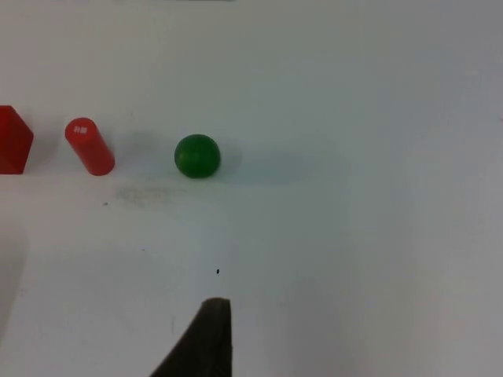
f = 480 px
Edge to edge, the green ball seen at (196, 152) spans 43 millimeters.
